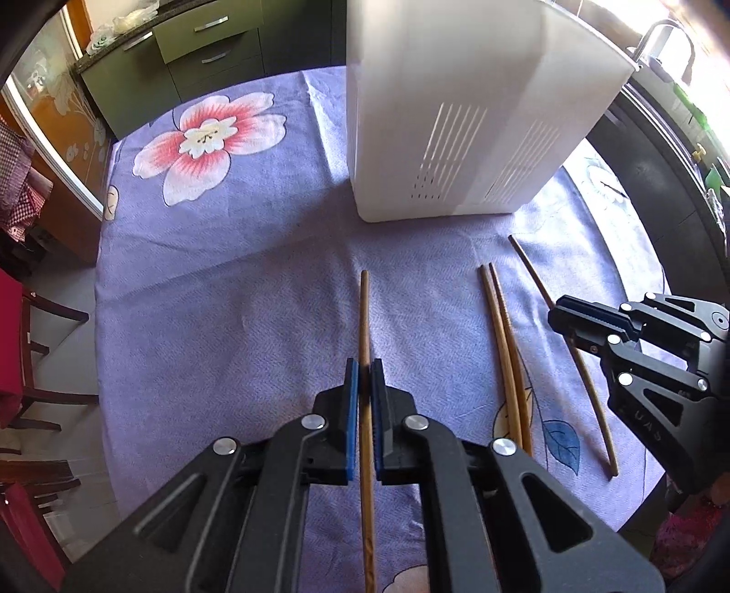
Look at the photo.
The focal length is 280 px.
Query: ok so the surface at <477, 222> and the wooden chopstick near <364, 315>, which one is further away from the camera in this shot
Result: the surface at <477, 222>
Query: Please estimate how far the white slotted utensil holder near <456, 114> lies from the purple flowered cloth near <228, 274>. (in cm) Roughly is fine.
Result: 15 cm
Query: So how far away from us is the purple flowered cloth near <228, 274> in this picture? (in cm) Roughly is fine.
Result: 16 cm
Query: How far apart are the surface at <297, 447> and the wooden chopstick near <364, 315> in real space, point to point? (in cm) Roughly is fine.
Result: 9 cm
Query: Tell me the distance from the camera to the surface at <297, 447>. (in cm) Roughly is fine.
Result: 7 cm
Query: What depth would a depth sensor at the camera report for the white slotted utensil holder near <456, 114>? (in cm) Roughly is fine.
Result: 10 cm
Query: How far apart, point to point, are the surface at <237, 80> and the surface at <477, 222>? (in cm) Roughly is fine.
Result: 156 cm
